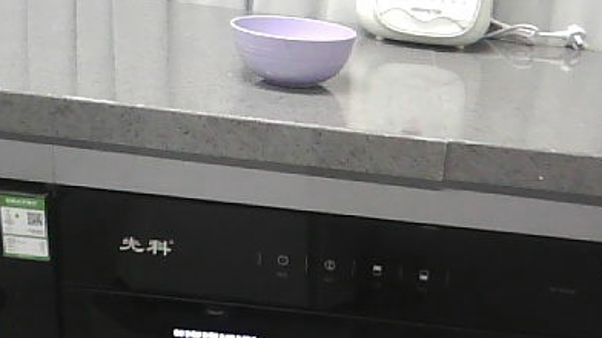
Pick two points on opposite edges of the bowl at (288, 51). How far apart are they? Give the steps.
Physical size ≈ 11.4 cm
Endpoints: (236, 47), (347, 56)
Apparent size = √((347 - 236)² + (56 - 47)²) = 111 px
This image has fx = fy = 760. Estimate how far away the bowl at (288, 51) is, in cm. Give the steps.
Distance = focal length × physical size / apparent size = 760 × 11.4 / 111 = 78.1 cm
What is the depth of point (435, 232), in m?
0.753
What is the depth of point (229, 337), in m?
0.803
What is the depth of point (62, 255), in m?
0.767
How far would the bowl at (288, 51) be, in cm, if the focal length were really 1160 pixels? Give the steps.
Distance = focal length × physical size / apparent size = 1160 × 11.4 / 111 = 119.1 cm
